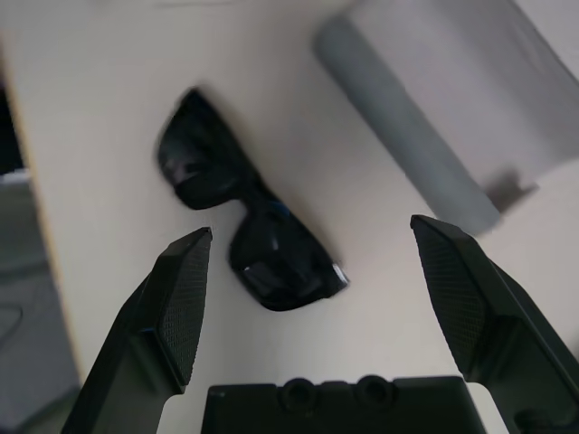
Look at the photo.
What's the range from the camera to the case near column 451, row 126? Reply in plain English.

Relative to the camera, the case near column 451, row 126 sits at a depth of 23.1 cm.

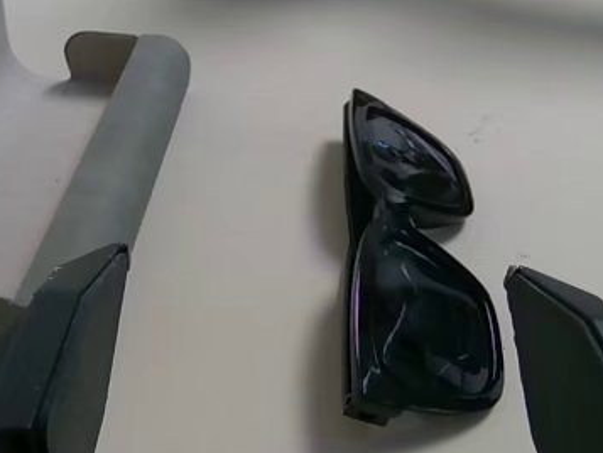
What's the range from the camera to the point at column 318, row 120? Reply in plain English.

Relative to the camera, the point at column 318, row 120 sits at a depth of 31.5 cm.

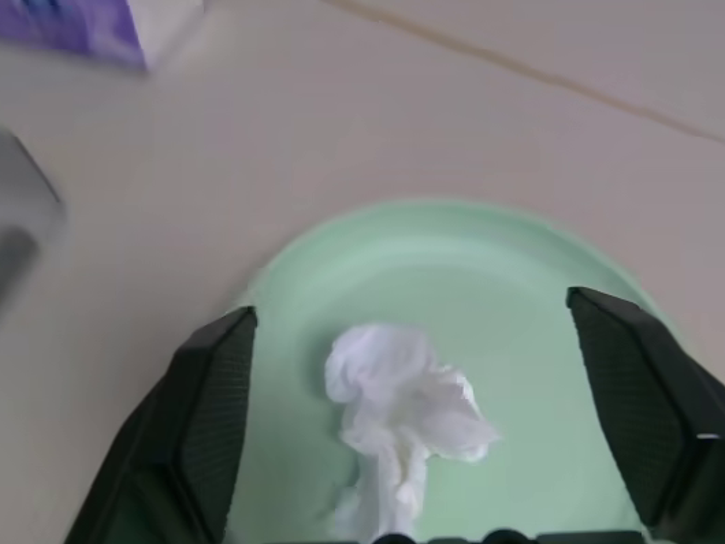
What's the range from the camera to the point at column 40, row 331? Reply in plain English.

Relative to the camera, the point at column 40, row 331 sits at a depth of 22.5 cm.

